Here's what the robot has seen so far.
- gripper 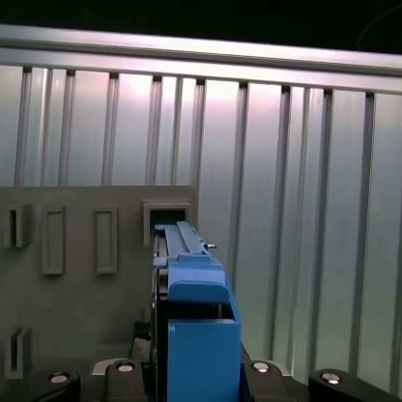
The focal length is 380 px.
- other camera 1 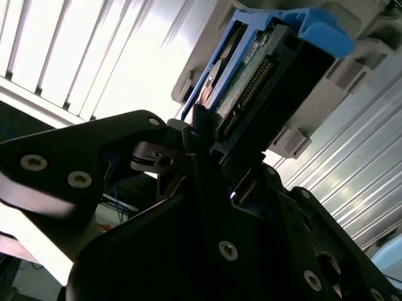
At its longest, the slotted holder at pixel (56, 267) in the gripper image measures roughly 2.3 inches.
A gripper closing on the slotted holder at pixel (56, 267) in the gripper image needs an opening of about 0.8 inches.
